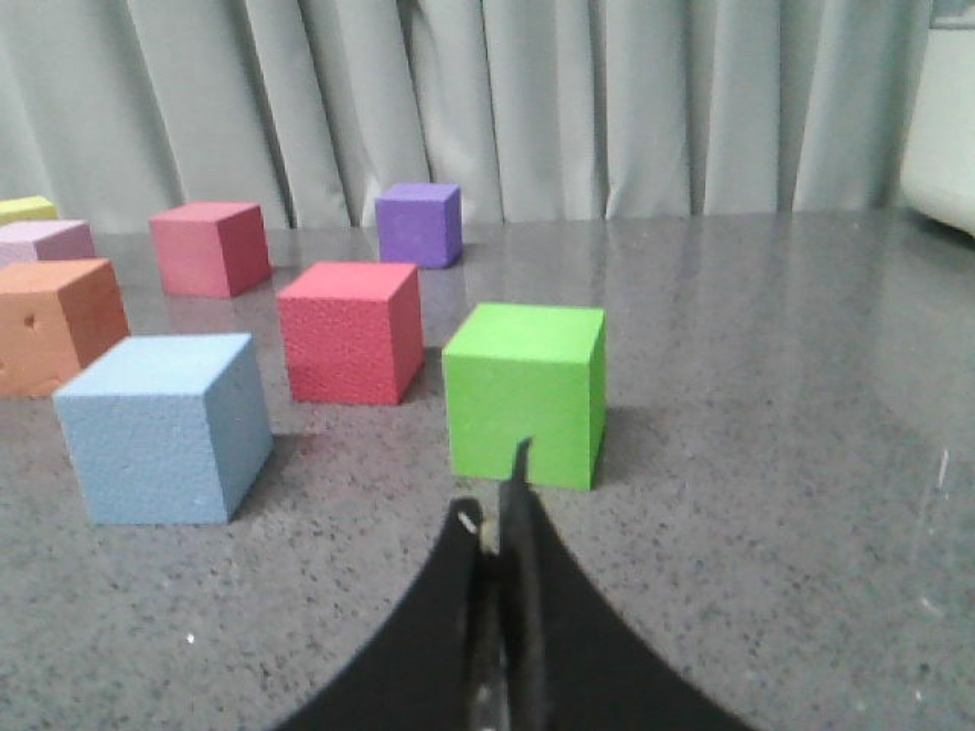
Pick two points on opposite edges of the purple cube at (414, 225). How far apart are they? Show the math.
Actual size: about 7.0 cm
Opposite edges: (378, 225), (460, 225)
Size in pixels = 460 - 378 = 82 px
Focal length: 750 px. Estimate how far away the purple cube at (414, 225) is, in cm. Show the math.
Depth = focal length * actual size / size in pixels = 750 * 7.0 / 82 = 64.0 cm
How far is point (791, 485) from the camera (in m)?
0.315
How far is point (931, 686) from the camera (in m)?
0.219
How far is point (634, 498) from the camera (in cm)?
31.1
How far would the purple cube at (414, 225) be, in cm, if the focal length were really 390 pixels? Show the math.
Depth = focal length * actual size / size in pixels = 390 * 7.0 / 82 = 33.3 cm
